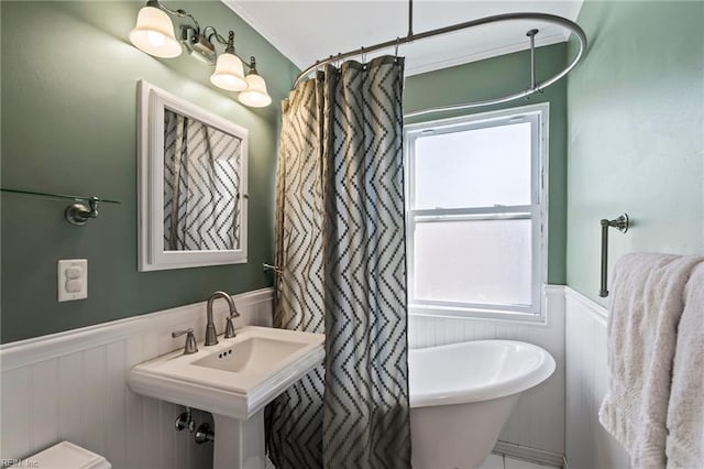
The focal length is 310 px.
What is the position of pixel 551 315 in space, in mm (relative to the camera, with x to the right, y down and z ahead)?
(1250, 506, 1938)

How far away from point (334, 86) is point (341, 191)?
1.69 ft

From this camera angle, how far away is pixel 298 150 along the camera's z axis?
1.69m

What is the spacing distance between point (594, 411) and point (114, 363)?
6.73 feet

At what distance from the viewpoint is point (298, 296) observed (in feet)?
5.63

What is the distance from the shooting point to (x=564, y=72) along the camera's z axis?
1.53 metres

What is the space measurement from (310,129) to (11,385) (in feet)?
4.80

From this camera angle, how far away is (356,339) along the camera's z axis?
1.45 m

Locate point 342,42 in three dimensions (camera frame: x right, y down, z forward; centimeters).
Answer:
(-6, -127, 205)

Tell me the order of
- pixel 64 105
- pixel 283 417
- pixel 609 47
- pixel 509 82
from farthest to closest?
pixel 509 82, pixel 283 417, pixel 609 47, pixel 64 105

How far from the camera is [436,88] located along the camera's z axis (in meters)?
2.24

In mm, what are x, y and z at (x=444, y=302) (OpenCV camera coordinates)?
(673, 490, 2240)

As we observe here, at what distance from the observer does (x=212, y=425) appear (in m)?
1.47

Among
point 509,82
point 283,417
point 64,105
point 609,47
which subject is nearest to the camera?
point 64,105

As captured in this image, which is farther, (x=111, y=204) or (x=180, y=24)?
(x=180, y=24)

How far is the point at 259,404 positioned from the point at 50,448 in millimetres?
622

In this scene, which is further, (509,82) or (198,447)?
(509,82)

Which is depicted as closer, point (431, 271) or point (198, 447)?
point (198, 447)

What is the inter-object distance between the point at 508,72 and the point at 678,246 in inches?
67.1

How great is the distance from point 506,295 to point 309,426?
149 cm

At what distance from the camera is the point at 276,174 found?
200 cm

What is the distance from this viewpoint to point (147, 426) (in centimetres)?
125

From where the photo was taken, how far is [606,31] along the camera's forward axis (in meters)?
1.31
